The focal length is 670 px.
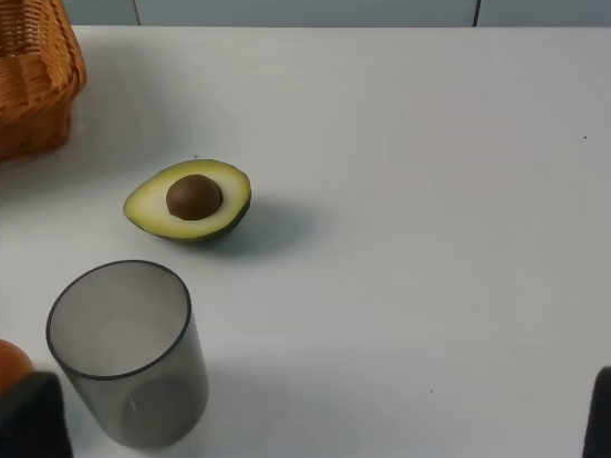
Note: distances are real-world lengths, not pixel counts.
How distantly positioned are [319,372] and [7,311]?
0.698 feet

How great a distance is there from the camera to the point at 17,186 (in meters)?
0.526

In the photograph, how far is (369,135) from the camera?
562mm

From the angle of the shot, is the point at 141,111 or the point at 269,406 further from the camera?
the point at 141,111

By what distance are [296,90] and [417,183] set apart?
15.1cm

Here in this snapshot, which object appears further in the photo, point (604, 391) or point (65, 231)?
point (65, 231)

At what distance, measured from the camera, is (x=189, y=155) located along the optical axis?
0.549 metres

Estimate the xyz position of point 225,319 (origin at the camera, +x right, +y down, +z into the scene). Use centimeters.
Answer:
(-5.2, 5.9, 44.1)

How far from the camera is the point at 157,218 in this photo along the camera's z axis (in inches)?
18.23

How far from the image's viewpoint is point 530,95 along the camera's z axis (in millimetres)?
596

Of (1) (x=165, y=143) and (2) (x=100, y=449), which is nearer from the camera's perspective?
(2) (x=100, y=449)

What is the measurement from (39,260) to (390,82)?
0.332 metres

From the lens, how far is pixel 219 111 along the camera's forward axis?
58.5cm

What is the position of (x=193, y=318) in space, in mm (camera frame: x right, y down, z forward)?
(-55, 43, 329)

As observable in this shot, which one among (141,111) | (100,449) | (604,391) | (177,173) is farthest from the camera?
(141,111)

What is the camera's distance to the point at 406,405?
0.398 m

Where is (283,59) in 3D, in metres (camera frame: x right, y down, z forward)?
(-0.020, -0.160, 0.633)

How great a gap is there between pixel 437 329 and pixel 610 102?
294mm

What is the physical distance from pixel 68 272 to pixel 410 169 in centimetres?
26.8

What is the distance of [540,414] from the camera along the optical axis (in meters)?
0.394

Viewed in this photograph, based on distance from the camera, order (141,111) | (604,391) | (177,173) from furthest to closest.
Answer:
(141,111), (177,173), (604,391)

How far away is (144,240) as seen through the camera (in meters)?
0.490

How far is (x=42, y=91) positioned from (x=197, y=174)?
0.210 m
